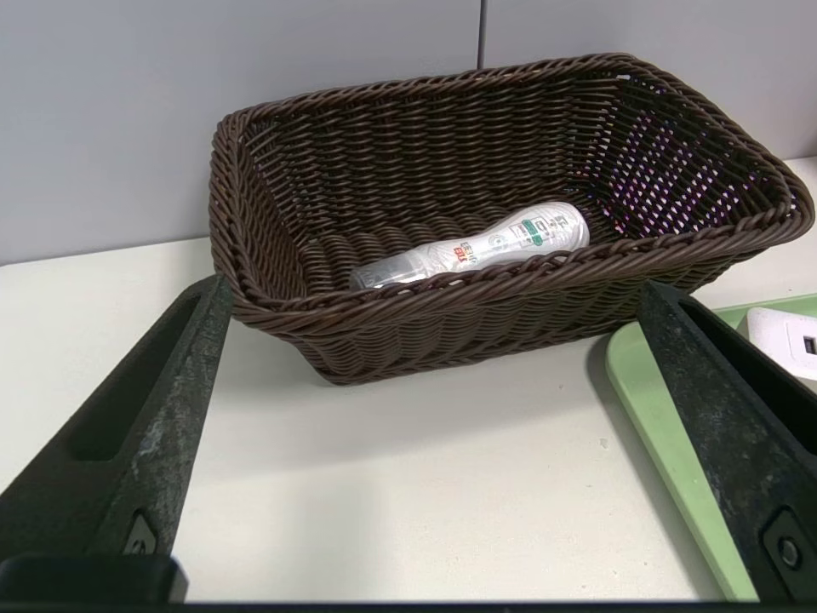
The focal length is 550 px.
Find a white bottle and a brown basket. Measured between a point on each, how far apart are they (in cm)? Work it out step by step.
White bottle: pixel (545, 228), depth: about 34.0 cm
Brown basket: pixel (362, 171), depth: about 39.1 cm
Offset across the image: about 12.4 cm
Depth offset = 39.1 - 34.0 = 5.1 cm
Straight-line distance = sqrt(offset across the image^2 + depth offset^2) = sqrt(12.4^2 + 5.1^2) = 13.4 cm
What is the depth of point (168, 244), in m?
0.43
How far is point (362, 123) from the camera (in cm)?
36.9
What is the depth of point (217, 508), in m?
0.28
